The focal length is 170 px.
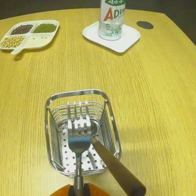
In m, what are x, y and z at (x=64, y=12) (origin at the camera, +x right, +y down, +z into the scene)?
(-0.113, -0.370, 0.555)

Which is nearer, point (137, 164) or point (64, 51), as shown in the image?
point (137, 164)

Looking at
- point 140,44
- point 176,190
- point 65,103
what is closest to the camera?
point 176,190

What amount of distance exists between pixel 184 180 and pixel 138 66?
286mm

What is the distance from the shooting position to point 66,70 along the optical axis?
0.364 m

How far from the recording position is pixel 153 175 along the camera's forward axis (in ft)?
0.777

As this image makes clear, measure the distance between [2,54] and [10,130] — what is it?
263 millimetres

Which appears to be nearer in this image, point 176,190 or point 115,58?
point 176,190

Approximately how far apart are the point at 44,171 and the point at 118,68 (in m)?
0.281

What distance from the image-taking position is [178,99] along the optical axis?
330mm

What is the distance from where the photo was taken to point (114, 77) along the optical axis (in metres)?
0.355

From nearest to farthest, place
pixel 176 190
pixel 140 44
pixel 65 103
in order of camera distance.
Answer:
pixel 176 190, pixel 65 103, pixel 140 44

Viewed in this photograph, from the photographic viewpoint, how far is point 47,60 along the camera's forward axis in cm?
38.3

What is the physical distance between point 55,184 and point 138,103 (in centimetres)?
21.9

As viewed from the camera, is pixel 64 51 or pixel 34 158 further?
pixel 64 51

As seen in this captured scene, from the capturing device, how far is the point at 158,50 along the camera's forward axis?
0.423 meters

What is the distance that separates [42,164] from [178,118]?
0.263 meters

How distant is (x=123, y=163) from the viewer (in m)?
0.248

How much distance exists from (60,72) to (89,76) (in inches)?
2.48

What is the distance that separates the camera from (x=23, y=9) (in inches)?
21.02

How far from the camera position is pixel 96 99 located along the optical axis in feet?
1.047

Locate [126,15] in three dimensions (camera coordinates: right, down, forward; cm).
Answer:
(10.5, -33.7, 53.7)

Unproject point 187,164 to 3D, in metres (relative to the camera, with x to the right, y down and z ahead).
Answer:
(0.162, 0.127, 0.248)
